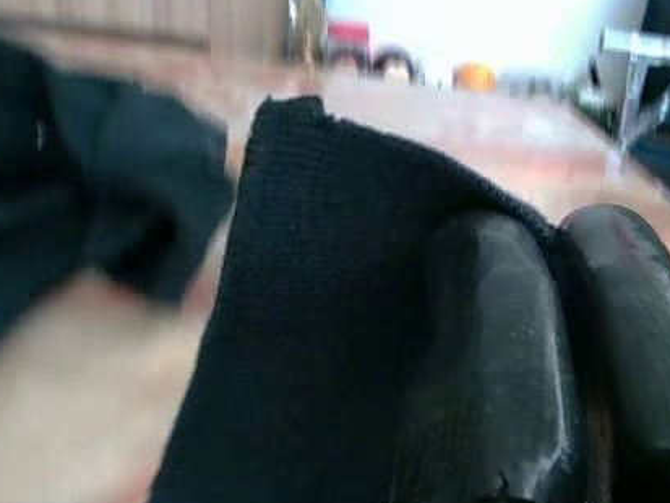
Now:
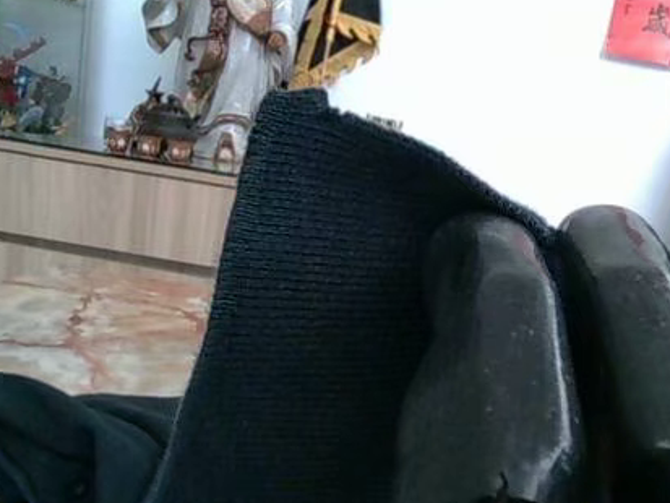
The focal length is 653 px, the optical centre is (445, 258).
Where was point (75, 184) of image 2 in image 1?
out of view
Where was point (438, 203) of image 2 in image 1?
on the gripper
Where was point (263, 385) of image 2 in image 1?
on the gripper
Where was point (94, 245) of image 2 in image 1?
[19, 16]
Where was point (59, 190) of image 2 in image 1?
out of view
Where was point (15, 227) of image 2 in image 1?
out of view
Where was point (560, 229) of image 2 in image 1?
on the gripper
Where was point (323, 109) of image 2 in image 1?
on the gripper
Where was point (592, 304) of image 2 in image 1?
on the gripper
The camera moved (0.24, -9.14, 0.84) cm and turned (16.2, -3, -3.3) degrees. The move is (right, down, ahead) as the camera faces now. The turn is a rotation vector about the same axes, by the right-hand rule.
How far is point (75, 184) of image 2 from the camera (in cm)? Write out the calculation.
Same point in image 1: out of view, so can't triangulate
Depth ≈ 111.0 cm
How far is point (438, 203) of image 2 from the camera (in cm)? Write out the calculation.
Same point in image 1: it moves with the camera, so can't triangulate
Depth ≈ 9.9 cm
